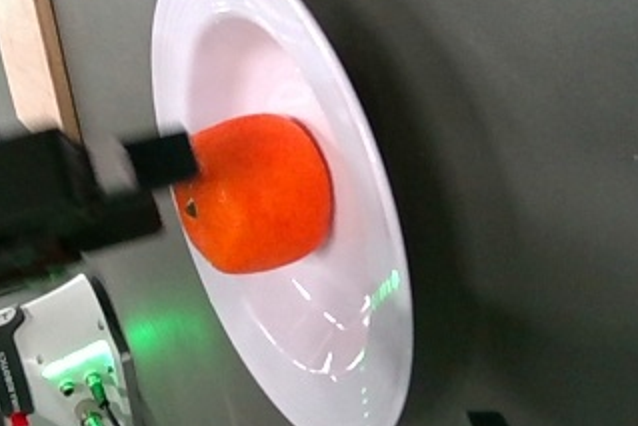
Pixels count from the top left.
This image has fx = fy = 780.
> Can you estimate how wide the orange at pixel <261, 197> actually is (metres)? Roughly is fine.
0.07 metres
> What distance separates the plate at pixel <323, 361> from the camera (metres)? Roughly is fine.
0.33 metres
